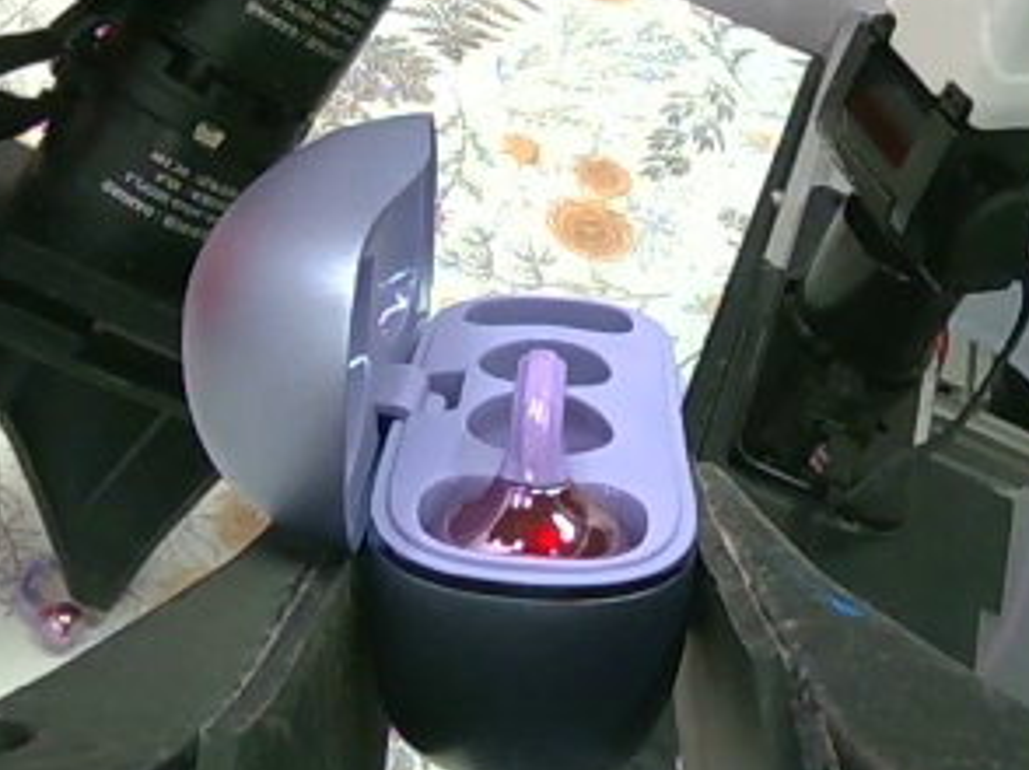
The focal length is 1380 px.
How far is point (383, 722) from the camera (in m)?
0.133
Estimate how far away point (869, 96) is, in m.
0.498
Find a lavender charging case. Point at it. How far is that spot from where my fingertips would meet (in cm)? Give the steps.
Where the fingertips would meet: at (533, 487), depth ~ 14.9 cm
Lavender charging case: at (351, 411), depth ~ 10.3 cm
Forward = object depth - fingertip depth = 10.3 - 14.9 = -4.6 cm
Right of the fingertips ~ -1.3 cm
Down from the fingertips ~ -1.1 cm
Straight-line distance = sqrt(forward**2 + right**2 + down**2) = sqrt((-4.6)**2 + (-1.3)**2 + (-1.1)**2) = 4.9 cm
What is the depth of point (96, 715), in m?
0.078
